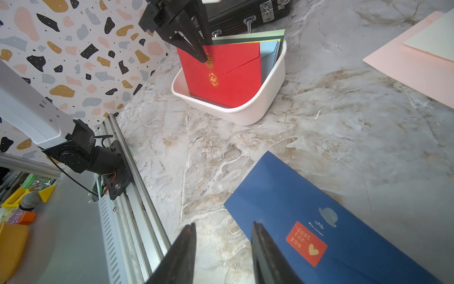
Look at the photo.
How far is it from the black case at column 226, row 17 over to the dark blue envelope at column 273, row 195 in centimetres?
About 43.5 cm

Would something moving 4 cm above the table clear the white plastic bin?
No

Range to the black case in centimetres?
About 42.7 cm

